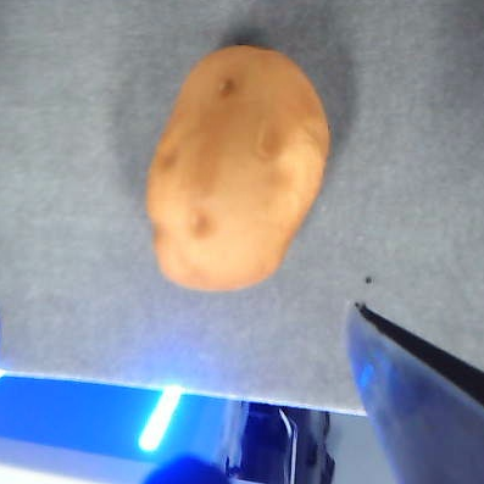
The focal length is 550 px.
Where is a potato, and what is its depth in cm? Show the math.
Position in the image: (237, 167)
Opposite edges: (188, 287), (284, 56)
Size in the image = √((284 - 188)² + (287 - 56)²) = 250 px
Real size ≈ 9.2 cm
Distance = focal length × real size / size in the image = 550 × 9.2 / 250 = 20.2 cm
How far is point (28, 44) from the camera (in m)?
0.257
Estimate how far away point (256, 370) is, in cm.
25.8
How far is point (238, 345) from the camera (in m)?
0.258
